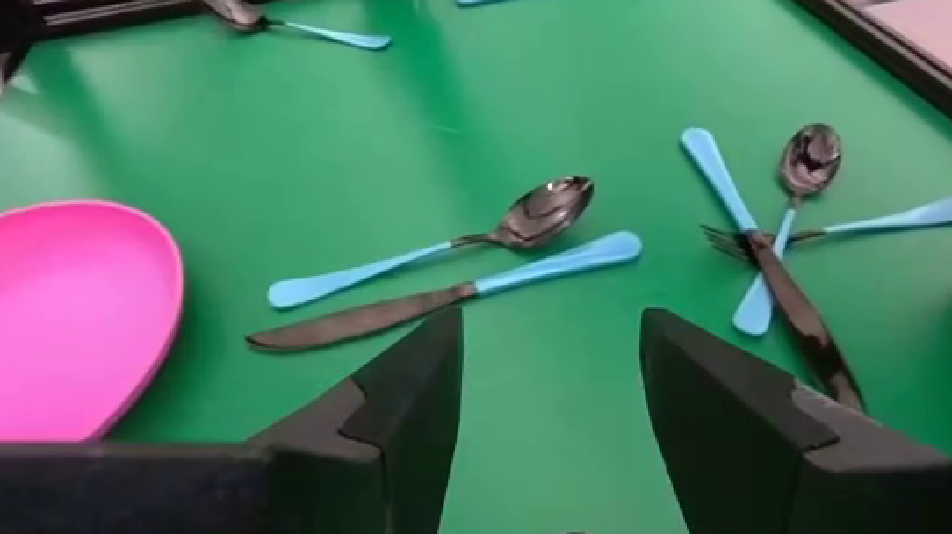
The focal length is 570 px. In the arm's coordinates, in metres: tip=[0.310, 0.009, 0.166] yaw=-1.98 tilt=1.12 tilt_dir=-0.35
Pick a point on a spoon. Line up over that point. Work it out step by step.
Spoon: pixel (540, 213)
Going straight down, the gripper lands: below the picture
Error right in the picture ≈ -0.005 m
Error up in the picture ≈ 0.180 m
Picture right, in the arm's axes = (cos(yaw), sin(yaw)) = (cos(-1.98), sin(-1.98)) = (-0.398, -0.917)
Picture up, in the arm's axes = (-sin(yaw), cos(yaw)) = (0.917, -0.398)
Move = error right × picture right + error up × picture up = -0.005 × (-0.398, -0.917) + 0.180 × (0.917, -0.398) = (0.167, -0.067) m
Target = tip + move = (0.310, 0.009) + (0.167, -0.067) = (0.477, -0.058) m
Distance to move = √(0.167² + (-0.067)²) = 0.180 m
Lined up before moving (within 0.02 m)? 0.180 ≥ 0.02, so no
